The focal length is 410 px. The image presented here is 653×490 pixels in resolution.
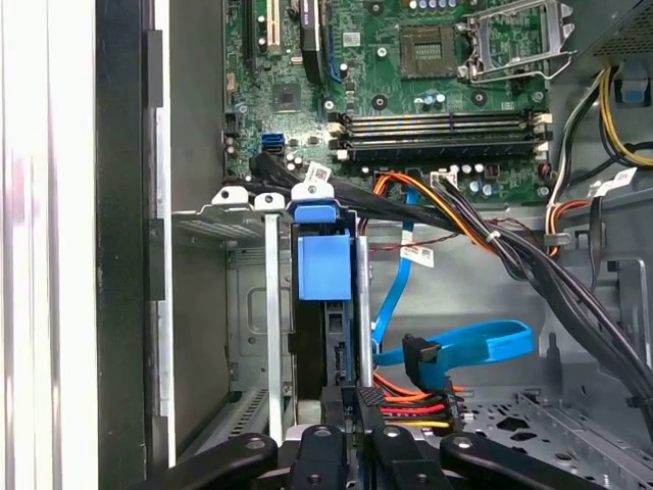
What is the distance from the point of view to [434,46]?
307 mm

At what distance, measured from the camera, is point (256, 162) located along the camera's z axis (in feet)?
0.87

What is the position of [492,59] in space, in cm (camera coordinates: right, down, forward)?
(12.7, -14.4, 30.3)

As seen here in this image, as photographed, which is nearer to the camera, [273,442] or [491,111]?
[273,442]

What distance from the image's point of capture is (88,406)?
0.33 meters

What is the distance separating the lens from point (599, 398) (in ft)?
0.84

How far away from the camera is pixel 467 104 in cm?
30.4

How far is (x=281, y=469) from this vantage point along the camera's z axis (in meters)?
0.10

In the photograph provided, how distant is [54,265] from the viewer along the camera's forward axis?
335 millimetres

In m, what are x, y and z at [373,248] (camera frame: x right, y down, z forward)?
(0.039, -0.001, 0.315)

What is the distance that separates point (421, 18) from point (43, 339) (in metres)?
0.40

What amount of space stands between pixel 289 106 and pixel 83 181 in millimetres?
186

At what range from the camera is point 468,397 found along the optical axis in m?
0.31

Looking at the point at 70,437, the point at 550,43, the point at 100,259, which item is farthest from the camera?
the point at 70,437

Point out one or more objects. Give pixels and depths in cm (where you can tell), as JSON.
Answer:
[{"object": "disk", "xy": [323, 266], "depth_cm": 16.3}, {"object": "blue data cable", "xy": [459, 342]}]

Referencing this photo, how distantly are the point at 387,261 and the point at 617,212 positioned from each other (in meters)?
0.15

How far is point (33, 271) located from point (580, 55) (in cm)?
44.8
